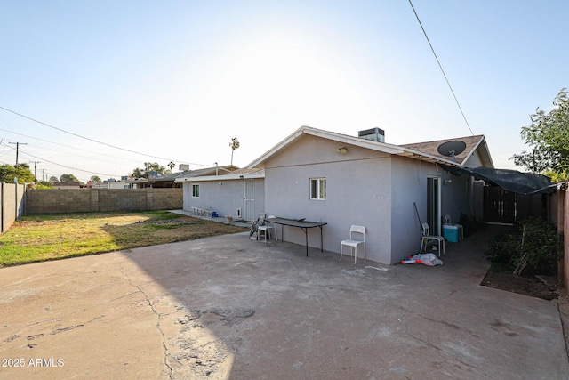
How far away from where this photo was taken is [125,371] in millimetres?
2449

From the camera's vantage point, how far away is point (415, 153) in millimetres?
5918

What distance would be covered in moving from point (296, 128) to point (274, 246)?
364 centimetres

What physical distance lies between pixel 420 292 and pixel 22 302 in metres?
6.40

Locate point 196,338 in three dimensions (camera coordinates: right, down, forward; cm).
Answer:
(-102, 173, 303)

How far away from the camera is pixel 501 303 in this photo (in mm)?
4059

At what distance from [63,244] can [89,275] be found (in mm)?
3928

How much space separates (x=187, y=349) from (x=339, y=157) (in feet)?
18.4

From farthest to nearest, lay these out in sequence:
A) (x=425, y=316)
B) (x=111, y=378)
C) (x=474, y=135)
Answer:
1. (x=474, y=135)
2. (x=425, y=316)
3. (x=111, y=378)

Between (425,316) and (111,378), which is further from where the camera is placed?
(425,316)

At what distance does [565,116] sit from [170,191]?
22.4m

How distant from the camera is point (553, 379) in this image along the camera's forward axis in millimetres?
2375

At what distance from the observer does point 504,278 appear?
5172 mm

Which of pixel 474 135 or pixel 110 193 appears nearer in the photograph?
pixel 474 135

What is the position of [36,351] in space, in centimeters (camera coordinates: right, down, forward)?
(-266, 173, 279)

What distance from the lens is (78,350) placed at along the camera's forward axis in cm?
280

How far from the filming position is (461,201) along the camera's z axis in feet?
34.9

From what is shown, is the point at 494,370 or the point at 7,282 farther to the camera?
the point at 7,282

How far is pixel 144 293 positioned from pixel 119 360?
6.34ft

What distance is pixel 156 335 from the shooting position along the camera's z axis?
3.08m

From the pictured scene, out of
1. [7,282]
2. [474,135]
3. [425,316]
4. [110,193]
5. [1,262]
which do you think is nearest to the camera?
[425,316]

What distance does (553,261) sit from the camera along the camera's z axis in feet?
17.0

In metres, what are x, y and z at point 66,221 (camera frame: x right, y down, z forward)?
(-11.48, 1.64, 13.67)
